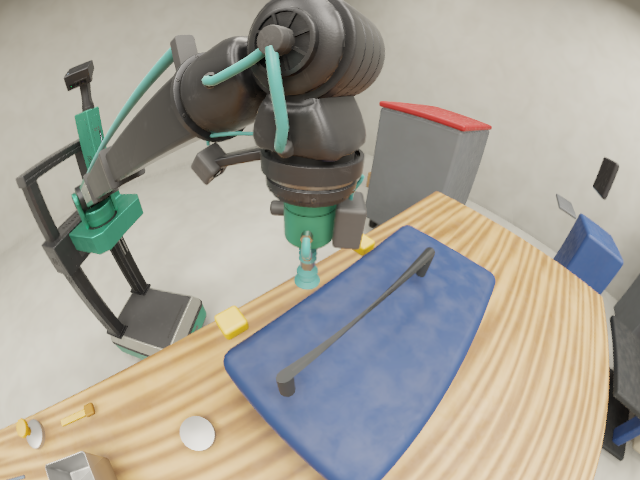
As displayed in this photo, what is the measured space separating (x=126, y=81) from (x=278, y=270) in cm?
354.9

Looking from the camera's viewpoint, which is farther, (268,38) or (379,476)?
(379,476)

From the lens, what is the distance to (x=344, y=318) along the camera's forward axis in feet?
1.407

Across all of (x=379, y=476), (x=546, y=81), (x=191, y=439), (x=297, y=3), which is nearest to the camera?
(x=297, y=3)

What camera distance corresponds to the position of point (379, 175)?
2011 mm

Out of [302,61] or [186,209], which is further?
[186,209]

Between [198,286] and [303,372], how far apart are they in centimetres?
167.4

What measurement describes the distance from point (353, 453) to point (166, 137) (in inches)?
16.96

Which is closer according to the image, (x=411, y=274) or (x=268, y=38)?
(x=268, y=38)

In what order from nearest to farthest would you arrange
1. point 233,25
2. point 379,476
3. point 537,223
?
point 379,476 → point 537,223 → point 233,25

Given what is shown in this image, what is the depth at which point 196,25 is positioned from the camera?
241.9 centimetres

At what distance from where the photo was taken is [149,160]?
0.734 ft

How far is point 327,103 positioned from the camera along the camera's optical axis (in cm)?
11.7

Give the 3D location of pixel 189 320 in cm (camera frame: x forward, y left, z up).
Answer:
(126.6, 77.5, -47.8)

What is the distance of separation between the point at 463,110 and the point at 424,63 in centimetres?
95.2

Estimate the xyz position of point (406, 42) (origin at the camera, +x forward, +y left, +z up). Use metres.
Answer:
(2.833, -1.366, 3.119)

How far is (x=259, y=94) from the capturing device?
0.431 feet

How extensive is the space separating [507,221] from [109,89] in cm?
614.0

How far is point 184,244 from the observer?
6.894 feet

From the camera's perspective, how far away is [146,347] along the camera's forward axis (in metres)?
1.048

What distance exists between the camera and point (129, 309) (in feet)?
3.927

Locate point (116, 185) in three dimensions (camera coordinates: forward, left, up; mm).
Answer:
(336, 374, 100)

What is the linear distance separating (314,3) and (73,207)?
180.71 inches
